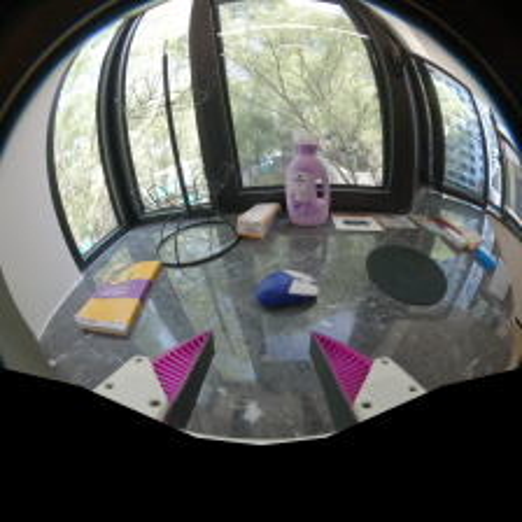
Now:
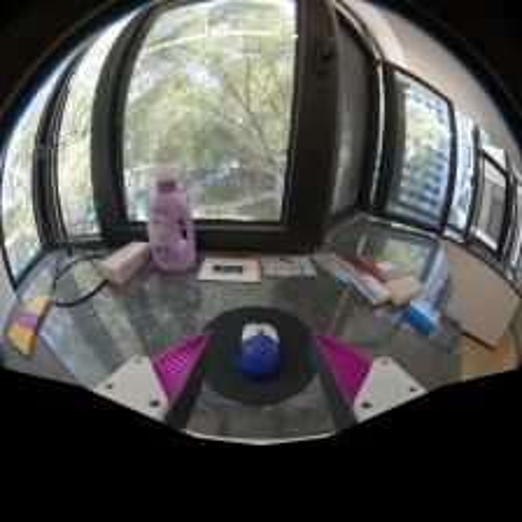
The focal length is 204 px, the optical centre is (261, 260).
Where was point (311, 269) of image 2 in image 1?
[412, 224]
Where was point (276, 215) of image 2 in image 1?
[378, 182]
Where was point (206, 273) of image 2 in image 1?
[341, 225]
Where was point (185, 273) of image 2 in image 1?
[322, 226]
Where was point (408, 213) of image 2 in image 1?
[459, 188]
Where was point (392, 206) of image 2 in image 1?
[446, 181]
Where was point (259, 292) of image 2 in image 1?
[388, 237]
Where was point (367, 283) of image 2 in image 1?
[450, 233]
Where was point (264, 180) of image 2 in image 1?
[368, 153]
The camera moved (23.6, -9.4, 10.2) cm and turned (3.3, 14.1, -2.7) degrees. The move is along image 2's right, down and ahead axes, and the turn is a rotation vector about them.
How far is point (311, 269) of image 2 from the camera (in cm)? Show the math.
Same point in image 1: (412, 224)
Lens distortion: too large to triangulate
Depth ≈ 57.2 cm
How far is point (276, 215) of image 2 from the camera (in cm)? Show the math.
Same point in image 1: (378, 182)
Lens distortion: too large to triangulate
Depth ≈ 63.3 cm
